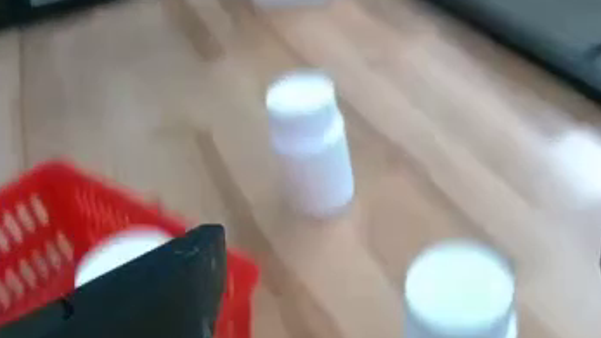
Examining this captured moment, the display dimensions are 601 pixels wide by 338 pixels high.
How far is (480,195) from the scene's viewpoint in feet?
1.01

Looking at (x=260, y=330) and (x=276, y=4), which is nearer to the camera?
(x=260, y=330)

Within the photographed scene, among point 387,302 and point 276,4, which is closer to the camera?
point 387,302

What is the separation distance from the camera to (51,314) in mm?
74

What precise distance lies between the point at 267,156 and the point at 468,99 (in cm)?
14.3

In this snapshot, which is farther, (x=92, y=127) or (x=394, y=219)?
(x=92, y=127)

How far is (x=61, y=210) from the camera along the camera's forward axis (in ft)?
1.01

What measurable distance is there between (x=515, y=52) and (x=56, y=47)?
0.42 metres

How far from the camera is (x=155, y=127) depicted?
42.3 centimetres

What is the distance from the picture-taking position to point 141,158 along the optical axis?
0.40 metres

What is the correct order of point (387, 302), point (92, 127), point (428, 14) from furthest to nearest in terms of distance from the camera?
point (428, 14)
point (92, 127)
point (387, 302)

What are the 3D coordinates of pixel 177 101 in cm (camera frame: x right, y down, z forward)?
(-9.2, -5.2, 44.8)

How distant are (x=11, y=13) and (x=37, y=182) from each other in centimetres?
39.0

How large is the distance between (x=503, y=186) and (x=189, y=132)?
0.721 feet

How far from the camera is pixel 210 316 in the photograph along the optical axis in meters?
0.10

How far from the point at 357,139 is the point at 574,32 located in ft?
6.90

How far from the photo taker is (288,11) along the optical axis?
0.55 m

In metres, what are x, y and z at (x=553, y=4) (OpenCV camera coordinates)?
(1.102, -0.720, 2.329)

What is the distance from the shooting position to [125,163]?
394 mm

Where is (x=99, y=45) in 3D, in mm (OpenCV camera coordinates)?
(-186, -116, 555)

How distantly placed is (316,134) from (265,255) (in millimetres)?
71

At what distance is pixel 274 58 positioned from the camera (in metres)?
0.48

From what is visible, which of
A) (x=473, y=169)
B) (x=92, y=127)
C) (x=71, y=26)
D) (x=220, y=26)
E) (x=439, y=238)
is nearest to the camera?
(x=439, y=238)
